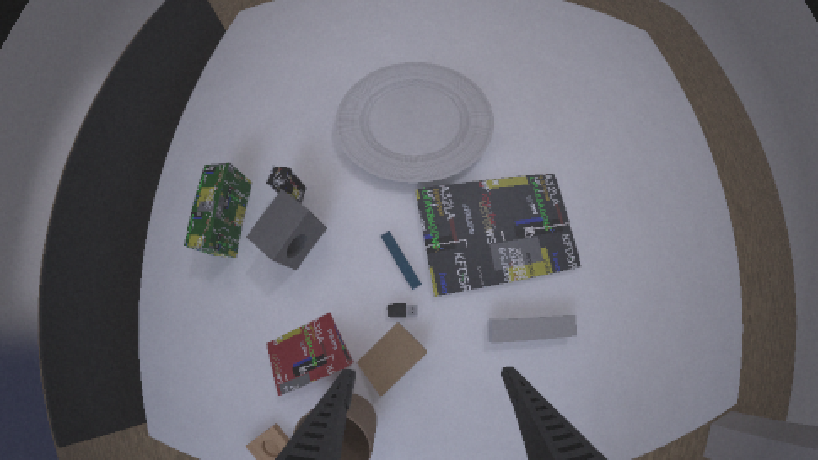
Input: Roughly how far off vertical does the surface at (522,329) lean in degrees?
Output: ~90°
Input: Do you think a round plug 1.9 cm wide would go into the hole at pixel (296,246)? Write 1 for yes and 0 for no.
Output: 1
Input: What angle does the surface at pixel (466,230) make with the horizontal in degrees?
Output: ~0°
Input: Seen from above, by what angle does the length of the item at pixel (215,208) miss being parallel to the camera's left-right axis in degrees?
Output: ~86°
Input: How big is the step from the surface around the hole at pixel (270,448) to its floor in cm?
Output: ~0.8 cm
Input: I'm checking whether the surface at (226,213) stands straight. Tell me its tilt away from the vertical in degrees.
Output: ~0°
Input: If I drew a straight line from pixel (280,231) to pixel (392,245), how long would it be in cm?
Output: ~12.5 cm
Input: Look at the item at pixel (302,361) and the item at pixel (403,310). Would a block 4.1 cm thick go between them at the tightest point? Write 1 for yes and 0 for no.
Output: 1
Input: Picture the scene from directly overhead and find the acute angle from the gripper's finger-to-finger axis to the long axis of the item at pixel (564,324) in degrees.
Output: ~0°
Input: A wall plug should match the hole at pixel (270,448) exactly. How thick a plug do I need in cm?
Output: ~2.6 cm
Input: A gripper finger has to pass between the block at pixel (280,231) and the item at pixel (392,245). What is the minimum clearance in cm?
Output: ~6.7 cm
